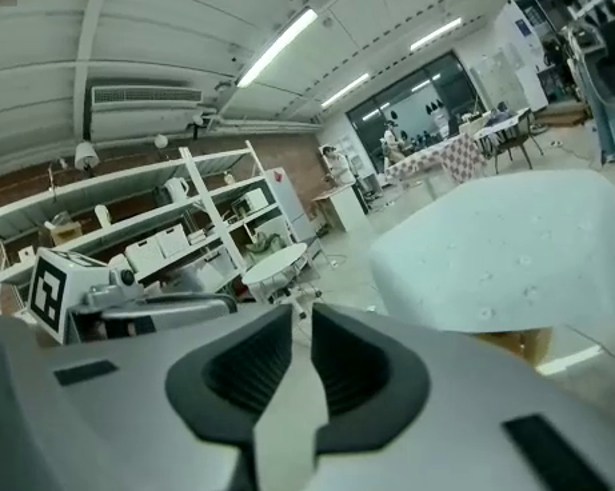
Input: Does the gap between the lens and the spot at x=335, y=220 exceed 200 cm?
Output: Yes.
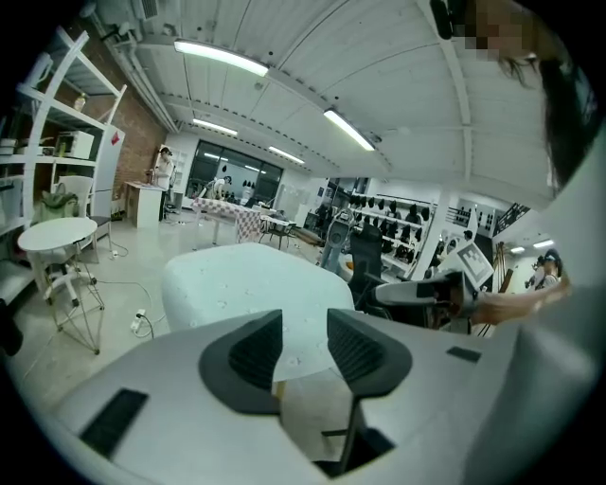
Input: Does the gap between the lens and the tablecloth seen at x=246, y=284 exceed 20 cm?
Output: Yes.
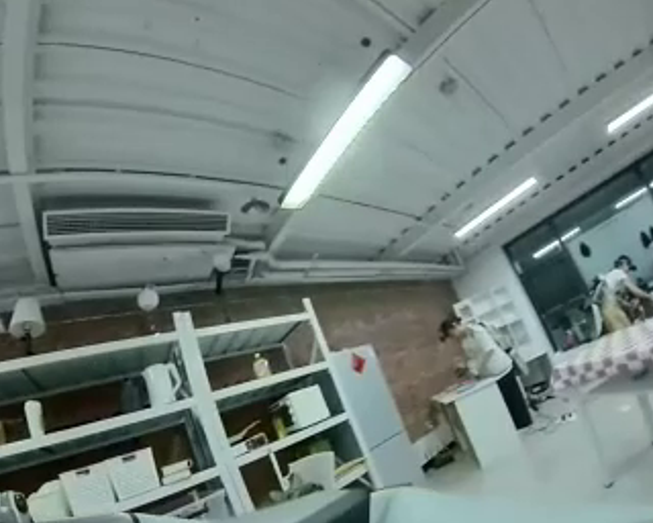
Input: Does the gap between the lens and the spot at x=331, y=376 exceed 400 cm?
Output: No.
